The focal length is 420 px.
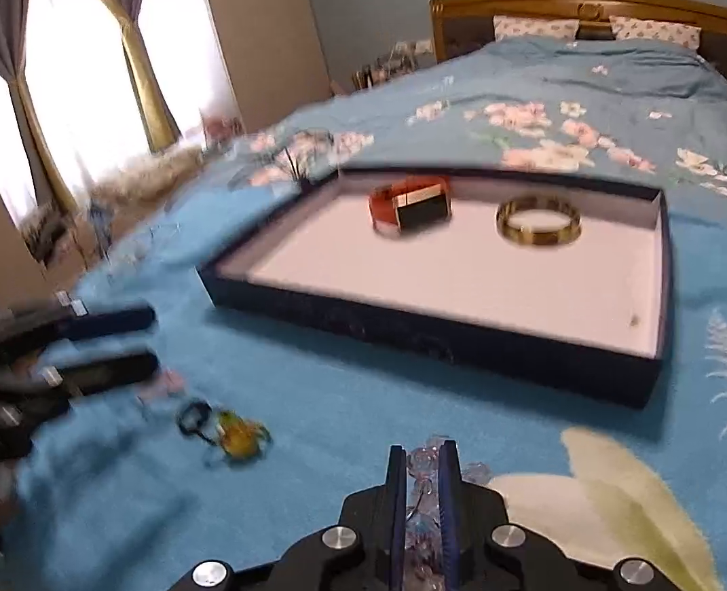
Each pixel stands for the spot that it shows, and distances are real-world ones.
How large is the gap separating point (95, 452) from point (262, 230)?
0.217 meters

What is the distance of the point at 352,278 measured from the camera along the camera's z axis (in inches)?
11.27

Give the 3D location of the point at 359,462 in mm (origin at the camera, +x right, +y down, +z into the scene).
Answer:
(-3, 71, 169)

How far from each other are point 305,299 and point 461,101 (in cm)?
81.4

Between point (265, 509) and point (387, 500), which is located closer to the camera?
point (387, 500)

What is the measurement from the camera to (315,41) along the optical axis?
2.622m

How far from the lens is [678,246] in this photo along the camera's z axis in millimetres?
226

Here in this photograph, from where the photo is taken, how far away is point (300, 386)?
21.6cm

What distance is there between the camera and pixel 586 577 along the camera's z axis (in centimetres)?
6.0

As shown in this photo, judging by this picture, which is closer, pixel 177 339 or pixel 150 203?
pixel 177 339

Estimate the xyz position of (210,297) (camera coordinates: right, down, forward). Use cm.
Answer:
(-11.8, -0.1, 30.8)

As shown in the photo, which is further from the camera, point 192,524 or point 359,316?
point 359,316

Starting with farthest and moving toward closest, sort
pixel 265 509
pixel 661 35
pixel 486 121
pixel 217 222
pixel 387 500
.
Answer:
pixel 661 35
pixel 486 121
pixel 217 222
pixel 265 509
pixel 387 500

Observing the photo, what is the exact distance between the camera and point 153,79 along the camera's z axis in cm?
209.3

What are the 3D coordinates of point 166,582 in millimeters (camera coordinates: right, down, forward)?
(-93, 121, 138)

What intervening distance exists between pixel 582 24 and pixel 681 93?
76.9 cm

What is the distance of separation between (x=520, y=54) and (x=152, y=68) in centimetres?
207.9

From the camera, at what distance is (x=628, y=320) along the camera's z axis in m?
0.192

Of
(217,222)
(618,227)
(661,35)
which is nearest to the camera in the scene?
(618,227)

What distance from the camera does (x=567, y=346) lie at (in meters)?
0.152

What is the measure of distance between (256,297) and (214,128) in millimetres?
2617

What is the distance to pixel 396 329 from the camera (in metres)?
0.207

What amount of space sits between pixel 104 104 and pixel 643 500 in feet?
9.299
